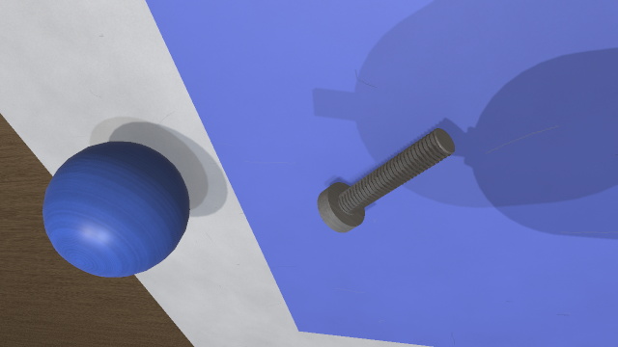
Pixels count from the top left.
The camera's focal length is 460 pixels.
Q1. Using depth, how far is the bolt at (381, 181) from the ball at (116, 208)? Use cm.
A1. Around 11.4cm

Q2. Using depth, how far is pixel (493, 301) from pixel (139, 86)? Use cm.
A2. Around 21.6cm

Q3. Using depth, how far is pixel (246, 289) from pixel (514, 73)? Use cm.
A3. Around 22.4cm

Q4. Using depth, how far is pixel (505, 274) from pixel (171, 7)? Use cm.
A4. Around 20.3cm

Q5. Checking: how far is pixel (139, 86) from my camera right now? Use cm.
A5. Around 21.6cm

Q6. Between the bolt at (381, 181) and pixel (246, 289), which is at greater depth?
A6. Pixel (246, 289)

